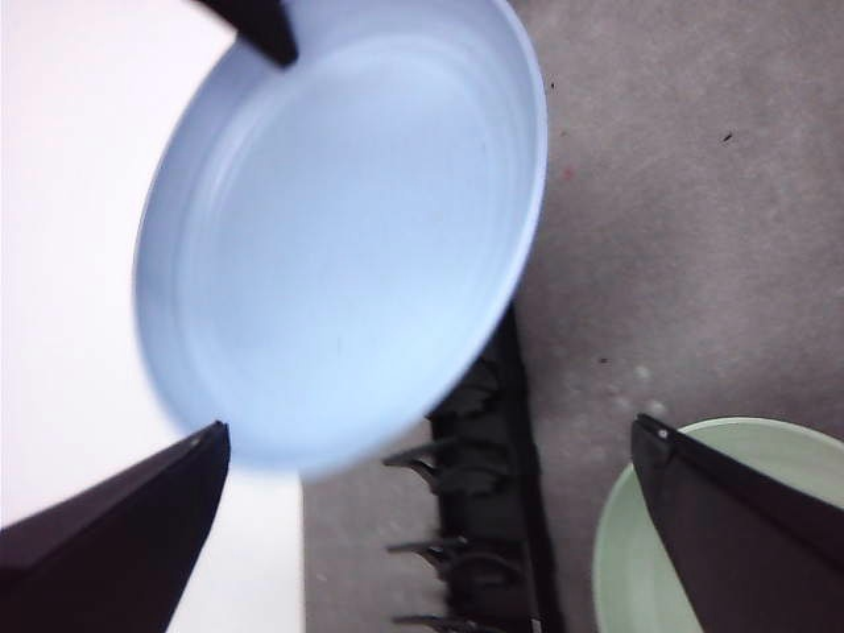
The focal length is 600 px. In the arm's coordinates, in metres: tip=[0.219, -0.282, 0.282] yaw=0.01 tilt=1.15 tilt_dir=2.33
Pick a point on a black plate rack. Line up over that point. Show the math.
Black plate rack: at (488, 528)
Spot straight below the gripper: right of the picture
Gap right in the picture ≈ -0.283 m
Gap up in the picture ≈ -0.004 m
Picture right, in the arm's axes = (cos(yaw), sin(yaw)) = (cos(0.01), sin(0.01)) = (1.000, 0.010)
Picture up, in the arm's axes = (-sin(yaw), cos(yaw)) = (-0.010, 1.000)
Move = gap right × picture right + gap up × picture up = -0.283 × (1.000, 0.010) + (-0.004) × (-0.010, 1.000) = (-0.283, -0.007) m
Goal = tip + move = (0.219, -0.282) + (-0.283, -0.007) = (-0.064, -0.289) m
Length of the move = √((-0.283)² + (-0.007)²) = 0.283 m
Lined up before the move (within 0.02 m)? 0.283 ≥ 0.02, so no
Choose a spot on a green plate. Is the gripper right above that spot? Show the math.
Green plate: at (621, 567)
Spot straight below the gripper: right of the picture
Gap right in the picture ≈ -0.161 m
Gap up in the picture ≈ -0.031 m
Picture right, in the arm's axes = (cos(yaw), sin(yaw)) = (cos(0.01), sin(0.01)) = (1.000, 0.010)
Picture up, in the arm's axes = (-sin(yaw), cos(yaw)) = (-0.010, 1.000)
Move = gap right × picture right + gap up × picture up = -0.161 × (1.000, 0.010) + (-0.031) × (-0.010, 1.000) = (-0.161, -0.033) m
Goal = tip + move = (0.219, -0.282) + (-0.161, -0.033) = (0.058, -0.315) m
Length of the move = √((-0.161)² + (-0.033)²) = 0.164 m
Lined up (within 0.02 m)? 0.164 ≥ 0.02, so no
